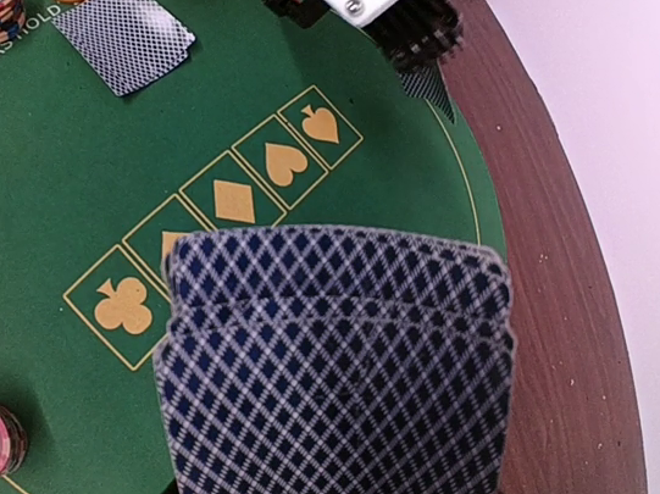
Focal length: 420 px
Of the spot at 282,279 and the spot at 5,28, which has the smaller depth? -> the spot at 282,279
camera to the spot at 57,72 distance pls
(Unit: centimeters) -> 20.5 centimetres
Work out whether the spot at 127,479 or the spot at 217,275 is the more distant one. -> the spot at 127,479
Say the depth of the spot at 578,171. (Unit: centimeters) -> 46.5 centimetres
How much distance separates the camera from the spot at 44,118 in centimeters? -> 19.7 centimetres
